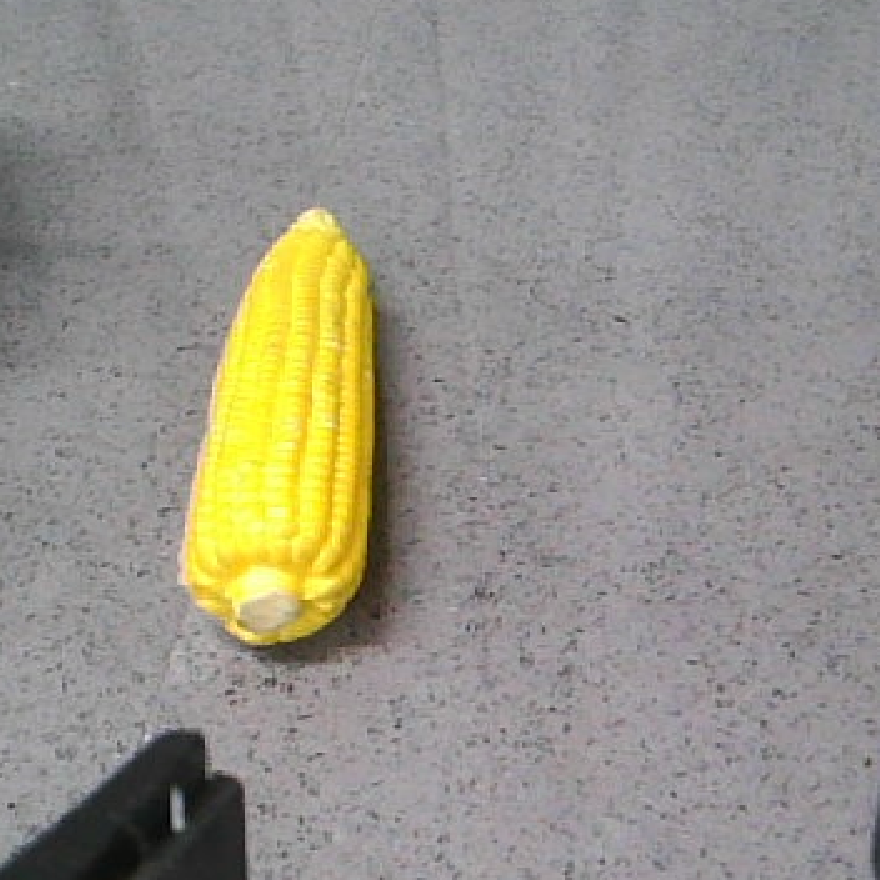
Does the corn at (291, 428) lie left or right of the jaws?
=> Left for the corn at (291, 428).
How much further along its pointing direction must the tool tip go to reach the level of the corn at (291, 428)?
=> Looks like 0.22 m.
